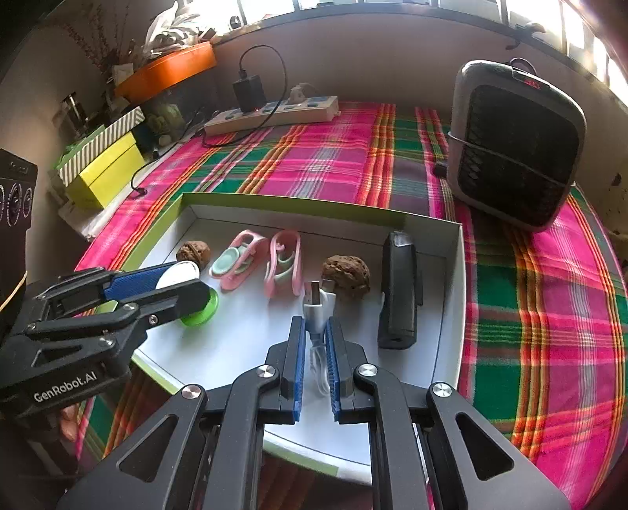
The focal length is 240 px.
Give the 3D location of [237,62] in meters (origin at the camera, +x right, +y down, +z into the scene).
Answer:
(-0.179, -0.479, 0.409)

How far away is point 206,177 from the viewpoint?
290 millimetres

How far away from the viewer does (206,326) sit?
156 millimetres

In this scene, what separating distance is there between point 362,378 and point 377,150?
0.26m

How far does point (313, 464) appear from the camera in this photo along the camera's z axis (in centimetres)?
7.2

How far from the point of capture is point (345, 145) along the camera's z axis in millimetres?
275

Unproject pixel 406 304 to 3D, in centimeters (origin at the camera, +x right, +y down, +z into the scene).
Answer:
(4.8, 2.1, 11.5)

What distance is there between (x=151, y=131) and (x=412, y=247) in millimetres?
661

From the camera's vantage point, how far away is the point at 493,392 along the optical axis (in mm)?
97

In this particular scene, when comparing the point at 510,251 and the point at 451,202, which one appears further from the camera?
the point at 451,202

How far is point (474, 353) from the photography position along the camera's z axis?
116 mm

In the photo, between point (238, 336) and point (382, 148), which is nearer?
point (238, 336)

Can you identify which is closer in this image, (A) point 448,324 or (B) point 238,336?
(A) point 448,324

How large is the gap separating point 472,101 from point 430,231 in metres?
0.10

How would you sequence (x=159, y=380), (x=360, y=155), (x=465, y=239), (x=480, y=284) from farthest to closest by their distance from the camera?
(x=360, y=155) → (x=465, y=239) → (x=480, y=284) → (x=159, y=380)

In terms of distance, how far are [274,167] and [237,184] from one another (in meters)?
0.05

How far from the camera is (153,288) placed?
135 millimetres

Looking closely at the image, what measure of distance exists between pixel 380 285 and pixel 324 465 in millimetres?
112

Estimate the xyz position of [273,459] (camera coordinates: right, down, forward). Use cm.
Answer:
(-2.1, 11.0, 10.1)

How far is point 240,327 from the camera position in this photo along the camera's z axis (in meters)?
0.15

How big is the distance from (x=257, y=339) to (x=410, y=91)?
0.48m

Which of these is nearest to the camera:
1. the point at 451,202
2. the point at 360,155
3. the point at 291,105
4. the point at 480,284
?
the point at 480,284

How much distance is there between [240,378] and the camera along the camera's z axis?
0.243ft
